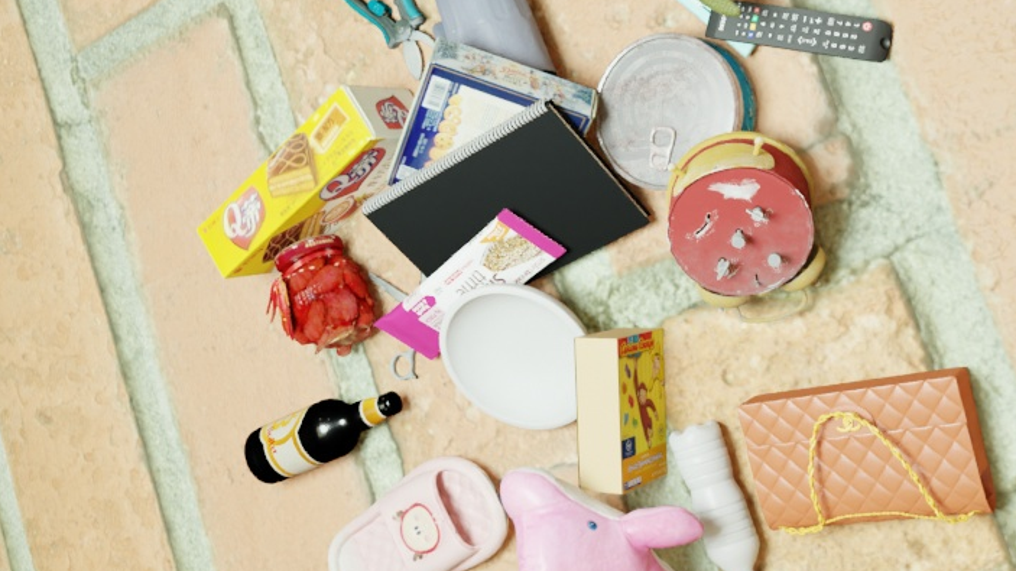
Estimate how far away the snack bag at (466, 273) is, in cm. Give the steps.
Opposite edges: (406, 345), (538, 228)
Real span ≈ 15.9 cm
Span in pixels = √((538 - 406)² + (345 - 228)²) = 176 px
Focal length ≈ 1330 px
Distance = focal length · real span / span in pixels = 1330 · 15.9 / 176 = 120.2 cm
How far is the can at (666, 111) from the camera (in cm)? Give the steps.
Opposite edges: (599, 112), (757, 111)
Real span ≈ 13.2 cm
Span in pixels = √((757 - 599)² + (112 - 111)²) = 158 px
Distance = focal length · real span / span in pixels = 1330 · 13.2 / 158 = 111.1 cm
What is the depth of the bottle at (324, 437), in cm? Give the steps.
Opposite edges: (247, 466), (401, 397)
Real span ≈ 16.6 cm
Span in pixels = √((401 - 247)² + (466 - 397)²) = 169 px
Distance = focal length · real span / span in pixels = 1330 · 16.6 / 169 = 130.6 cm
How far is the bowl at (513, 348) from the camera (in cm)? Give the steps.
Opposite edges: (441, 332), (586, 332)
Real span ≈ 12.9 cm
Span in pixels = 586 - 441 = 145 px
Distance = focal length · real span / span in pixels = 1330 · 12.9 / 145 = 118.3 cm
